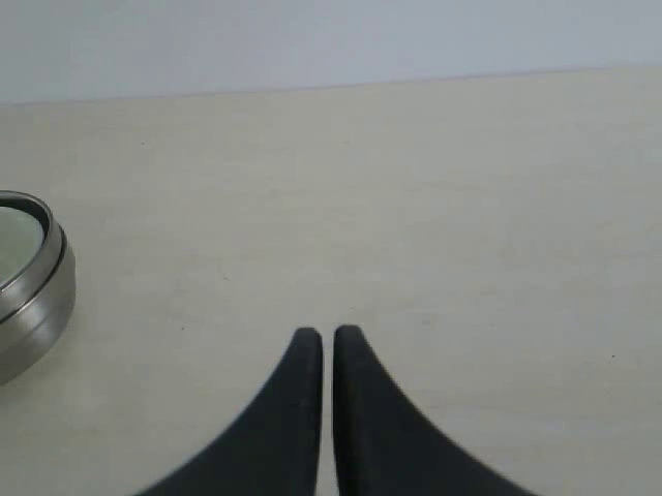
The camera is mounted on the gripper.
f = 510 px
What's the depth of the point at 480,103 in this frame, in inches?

23.1 inches

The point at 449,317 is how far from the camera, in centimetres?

33.7 centimetres

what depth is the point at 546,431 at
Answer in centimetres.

27.1 centimetres

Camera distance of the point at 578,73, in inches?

25.0 inches

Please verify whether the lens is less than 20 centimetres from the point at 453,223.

No

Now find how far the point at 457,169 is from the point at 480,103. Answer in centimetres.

14.9 centimetres

